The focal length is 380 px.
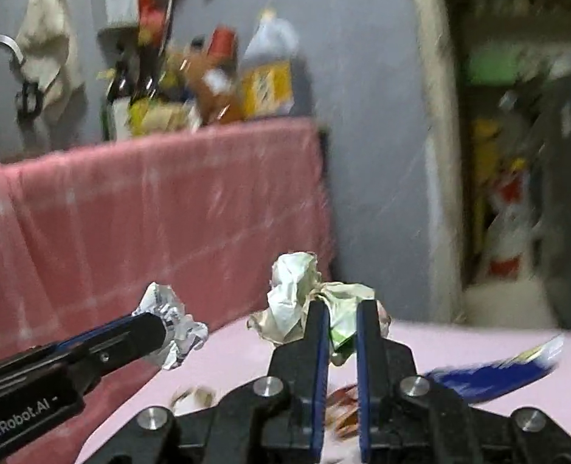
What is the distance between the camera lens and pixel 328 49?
687mm

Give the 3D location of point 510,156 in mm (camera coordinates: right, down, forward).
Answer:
(975, -330, 1393)

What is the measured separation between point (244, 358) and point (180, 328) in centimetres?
21.1

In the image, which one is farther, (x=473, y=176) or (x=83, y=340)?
(x=473, y=176)

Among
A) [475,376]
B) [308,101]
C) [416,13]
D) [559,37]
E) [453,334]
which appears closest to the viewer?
[475,376]

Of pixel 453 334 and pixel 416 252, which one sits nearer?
pixel 453 334

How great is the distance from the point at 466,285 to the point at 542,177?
1.850 feet

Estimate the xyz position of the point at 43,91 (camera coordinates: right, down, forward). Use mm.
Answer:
(-545, -295, 652)

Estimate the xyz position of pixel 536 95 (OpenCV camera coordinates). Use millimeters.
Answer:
(1025, -572, 1219)

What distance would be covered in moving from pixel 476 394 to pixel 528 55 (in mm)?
1795

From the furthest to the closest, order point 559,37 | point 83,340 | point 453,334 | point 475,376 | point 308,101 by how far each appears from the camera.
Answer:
point 559,37
point 308,101
point 453,334
point 475,376
point 83,340

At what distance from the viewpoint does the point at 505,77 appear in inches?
54.22

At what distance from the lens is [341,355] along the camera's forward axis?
119 millimetres

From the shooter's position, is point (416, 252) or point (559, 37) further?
point (559, 37)

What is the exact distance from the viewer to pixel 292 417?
0.232 ft

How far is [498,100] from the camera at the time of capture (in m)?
1.371

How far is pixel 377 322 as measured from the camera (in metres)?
0.103

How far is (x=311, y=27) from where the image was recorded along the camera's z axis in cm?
69.0

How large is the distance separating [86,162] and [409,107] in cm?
56.3

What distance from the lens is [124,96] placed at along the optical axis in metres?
0.751

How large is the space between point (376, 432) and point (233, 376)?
312 millimetres

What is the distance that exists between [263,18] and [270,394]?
77.0cm

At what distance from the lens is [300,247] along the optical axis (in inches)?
25.60
